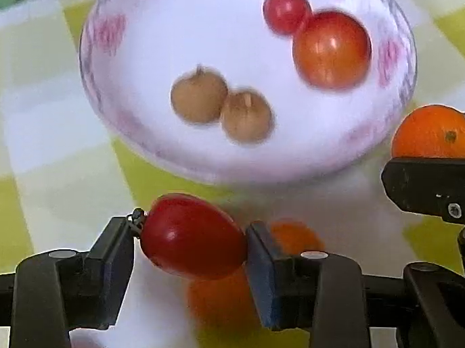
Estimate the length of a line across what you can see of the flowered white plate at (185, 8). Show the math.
Real size ≈ 18.2 cm
Opposite edges: (80, 60), (415, 60)
Size in pixels = 415 - 80 = 335 px
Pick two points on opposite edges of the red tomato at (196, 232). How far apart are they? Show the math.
Real size ≈ 2.3 cm
Opposite edges: (182, 275), (207, 202)
Size in pixels = √((207 - 182)² + (275 - 202)²) = 77 px
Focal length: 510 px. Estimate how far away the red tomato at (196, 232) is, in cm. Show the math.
Distance from the camera = focal length × real size / size in pixels = 510 × 2.3 / 77 = 15.2 cm
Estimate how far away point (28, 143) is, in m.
0.275
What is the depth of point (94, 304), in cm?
10.4
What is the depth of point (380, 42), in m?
0.280
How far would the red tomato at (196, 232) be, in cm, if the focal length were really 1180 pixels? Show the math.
Distance from the camera = focal length × real size / size in pixels = 1180 × 2.3 / 77 = 35.2 cm
